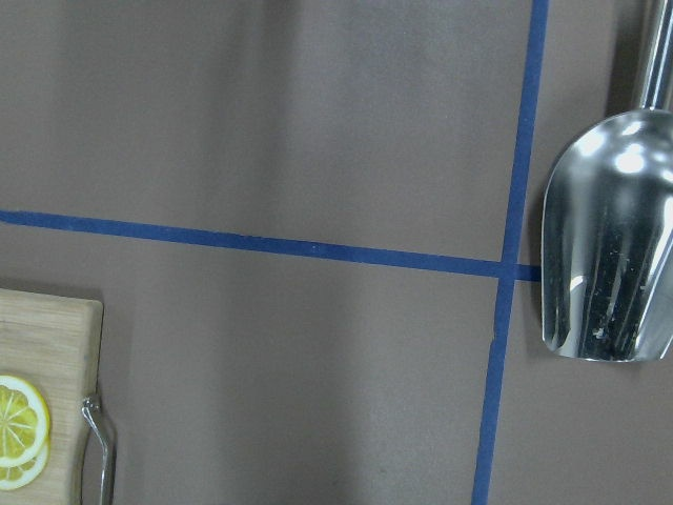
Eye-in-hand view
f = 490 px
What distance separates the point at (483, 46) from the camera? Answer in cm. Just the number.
30.1
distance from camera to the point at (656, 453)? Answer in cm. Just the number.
30.2
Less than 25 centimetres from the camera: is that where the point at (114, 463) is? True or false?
false
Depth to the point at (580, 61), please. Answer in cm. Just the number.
29.7
